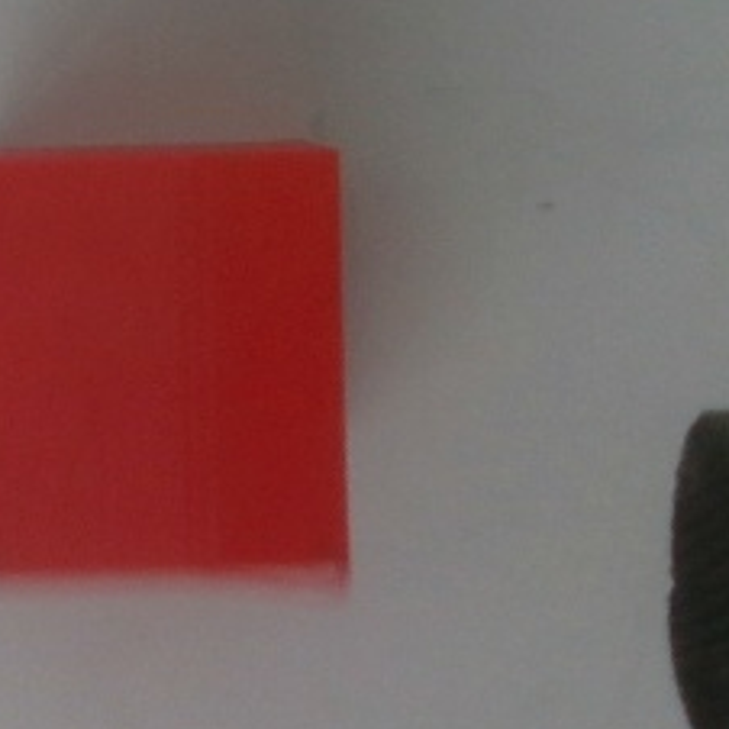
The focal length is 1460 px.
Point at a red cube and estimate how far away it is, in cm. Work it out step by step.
Location: (140, 359)
Edges: (134, 145), (140, 574)
Span in the image = sqrt((140 - 134)^2 + (574 - 145)^2) = 429 px
Actual span: about 5.2 cm
Depth = focal length * actual span / span in the image = 1460 * 5.2 / 429 = 17.7 cm
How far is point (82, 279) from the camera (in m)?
0.179
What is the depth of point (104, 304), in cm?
17.9
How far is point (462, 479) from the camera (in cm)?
23.3
